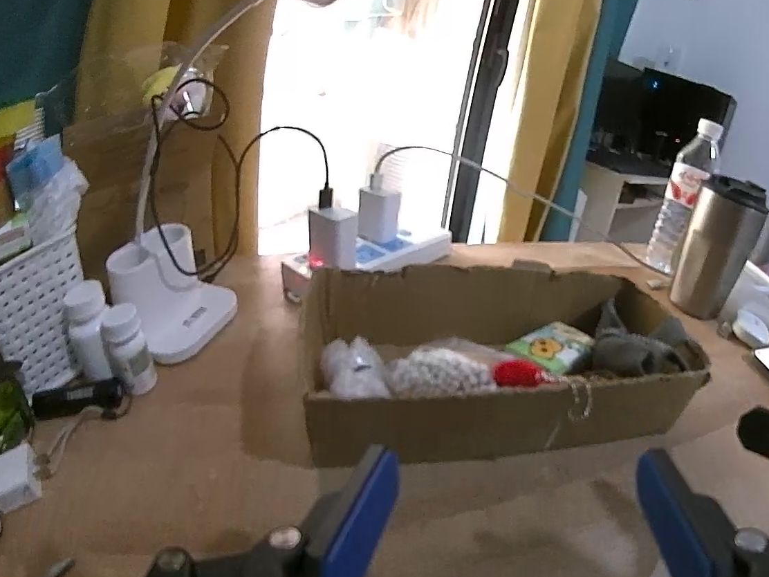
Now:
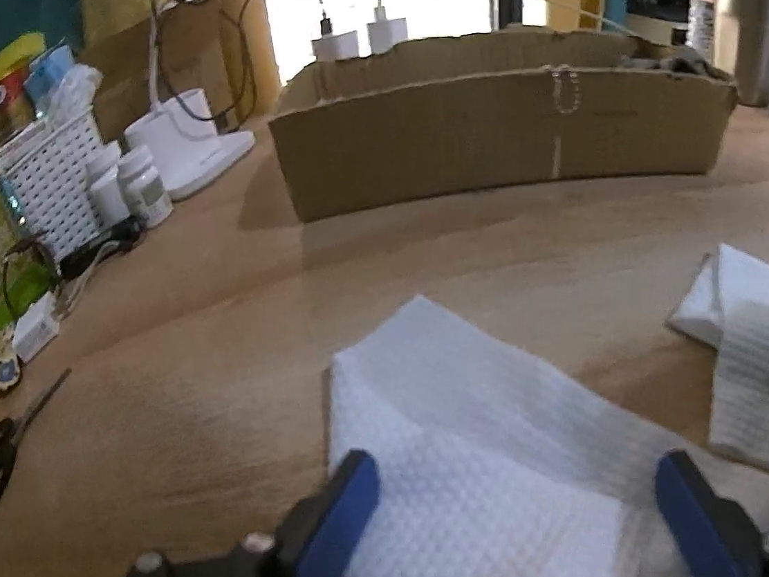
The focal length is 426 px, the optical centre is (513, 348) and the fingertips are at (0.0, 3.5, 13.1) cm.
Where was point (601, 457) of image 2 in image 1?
out of view
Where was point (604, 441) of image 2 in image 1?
out of view
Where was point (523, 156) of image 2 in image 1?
[526, 438]
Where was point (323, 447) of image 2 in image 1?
out of view
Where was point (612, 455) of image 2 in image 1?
out of view
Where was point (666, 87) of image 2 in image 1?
[657, 388]
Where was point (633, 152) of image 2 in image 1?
[614, 428]
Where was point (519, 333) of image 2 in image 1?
out of view
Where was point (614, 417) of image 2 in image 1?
out of view
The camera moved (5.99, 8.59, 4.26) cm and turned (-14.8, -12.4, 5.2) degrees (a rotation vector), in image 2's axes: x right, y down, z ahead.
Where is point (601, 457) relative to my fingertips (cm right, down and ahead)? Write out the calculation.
In image 1: out of view, so can't triangulate
Estimated depth ≈ 12.3 cm
Right of the camera ≈ 2.6 cm
Down from the camera ≈ 3.3 cm
From the fingertips = (right, down, depth) - fingertips = (2.6, 3.3, 12.3) - (0.0, 3.5, 13.1) = (2.6, -0.2, -0.8) cm
If I closed now, would that point be between the fingertips? maybe
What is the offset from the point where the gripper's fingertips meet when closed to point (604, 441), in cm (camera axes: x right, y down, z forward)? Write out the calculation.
In image 1: out of view, so can't triangulate
Estimated depth ≈ 12.6 cm
Right of the camera ≈ 2.8 cm
Down from the camera ≈ 2.9 cm
From the fingertips = (right, down, depth) - fingertips = (2.8, 2.9, 12.6) - (0.0, 3.5, 13.1) = (2.8, -0.6, -0.5) cm
If I closed now, would that point be between the fingertips? maybe
